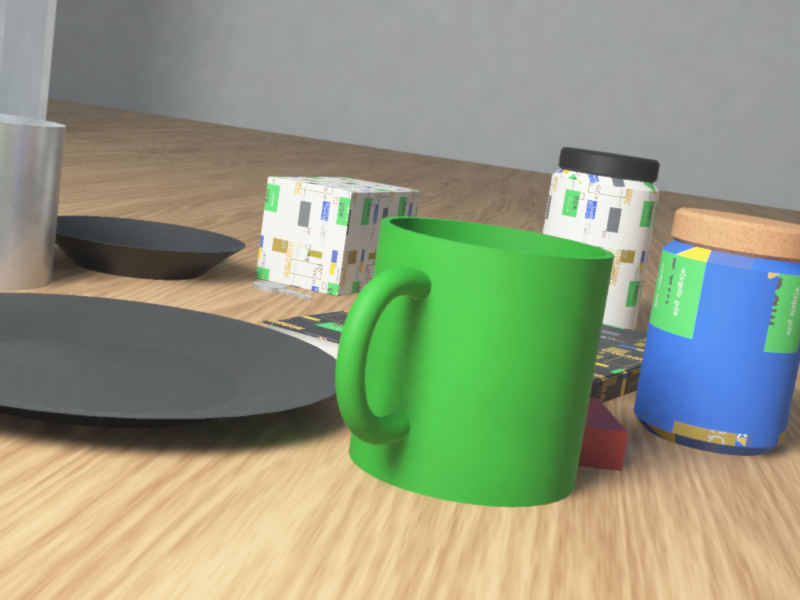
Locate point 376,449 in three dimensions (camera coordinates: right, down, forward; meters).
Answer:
(-0.009, 0.055, 0.431)

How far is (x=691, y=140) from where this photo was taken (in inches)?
130.65

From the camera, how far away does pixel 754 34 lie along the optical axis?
10.675ft

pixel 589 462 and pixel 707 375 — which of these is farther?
pixel 707 375

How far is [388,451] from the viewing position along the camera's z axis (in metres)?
0.43

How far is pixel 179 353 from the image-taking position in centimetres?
55.9

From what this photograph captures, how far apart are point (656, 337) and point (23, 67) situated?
1.70 meters

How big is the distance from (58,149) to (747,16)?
9.513ft

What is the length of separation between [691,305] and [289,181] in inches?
14.21

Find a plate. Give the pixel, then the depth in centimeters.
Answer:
(142,237), 85.7 centimeters

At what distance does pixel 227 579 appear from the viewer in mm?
325

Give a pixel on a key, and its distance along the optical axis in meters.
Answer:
(278, 288), 0.789 meters

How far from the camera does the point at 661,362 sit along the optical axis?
1.781 ft

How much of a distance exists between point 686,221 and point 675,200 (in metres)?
2.41

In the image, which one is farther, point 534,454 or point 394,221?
point 394,221

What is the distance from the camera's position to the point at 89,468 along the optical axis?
398 mm

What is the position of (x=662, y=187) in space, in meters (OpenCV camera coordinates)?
(0.745, -0.319, 3.348)

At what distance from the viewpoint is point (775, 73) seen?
128.35 inches

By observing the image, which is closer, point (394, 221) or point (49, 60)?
point (394, 221)
